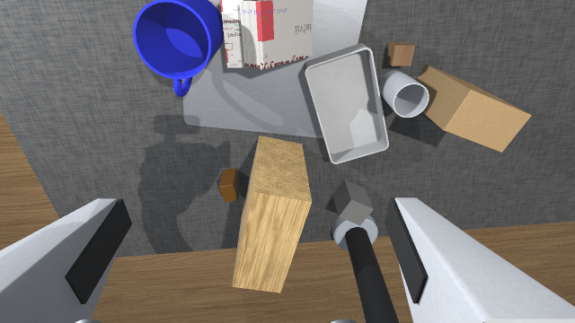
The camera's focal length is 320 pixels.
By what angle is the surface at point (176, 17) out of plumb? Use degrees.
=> 90
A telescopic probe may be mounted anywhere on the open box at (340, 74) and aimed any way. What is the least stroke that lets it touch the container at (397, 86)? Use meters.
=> 0.005
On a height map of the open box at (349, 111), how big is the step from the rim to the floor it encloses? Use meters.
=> 0.032
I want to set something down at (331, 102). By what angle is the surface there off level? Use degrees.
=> 0
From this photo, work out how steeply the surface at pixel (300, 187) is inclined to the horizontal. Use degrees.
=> 90
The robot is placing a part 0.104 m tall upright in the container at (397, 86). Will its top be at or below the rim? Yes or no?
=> No.
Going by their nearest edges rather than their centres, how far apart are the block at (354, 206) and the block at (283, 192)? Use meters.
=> 0.087
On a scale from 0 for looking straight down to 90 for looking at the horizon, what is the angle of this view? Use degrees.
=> 30
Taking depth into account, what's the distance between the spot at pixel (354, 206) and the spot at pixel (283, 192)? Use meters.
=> 0.184
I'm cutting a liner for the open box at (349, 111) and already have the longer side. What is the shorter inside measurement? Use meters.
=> 0.095
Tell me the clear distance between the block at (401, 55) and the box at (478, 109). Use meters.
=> 0.034
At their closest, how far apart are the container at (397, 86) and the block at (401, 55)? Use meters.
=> 0.012
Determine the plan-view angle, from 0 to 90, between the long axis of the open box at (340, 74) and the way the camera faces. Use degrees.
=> 14
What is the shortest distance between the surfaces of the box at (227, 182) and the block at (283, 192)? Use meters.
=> 0.014
